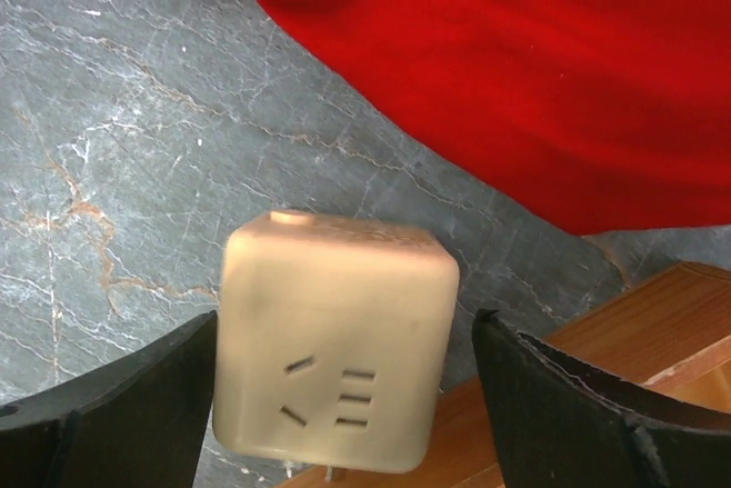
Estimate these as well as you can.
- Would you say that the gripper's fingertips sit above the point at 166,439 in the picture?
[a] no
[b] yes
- [b]
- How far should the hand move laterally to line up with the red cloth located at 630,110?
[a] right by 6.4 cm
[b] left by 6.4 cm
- [a]
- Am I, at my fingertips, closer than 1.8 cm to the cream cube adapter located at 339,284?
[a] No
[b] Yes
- [a]
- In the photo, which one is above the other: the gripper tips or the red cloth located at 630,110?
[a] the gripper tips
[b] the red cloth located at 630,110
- [b]
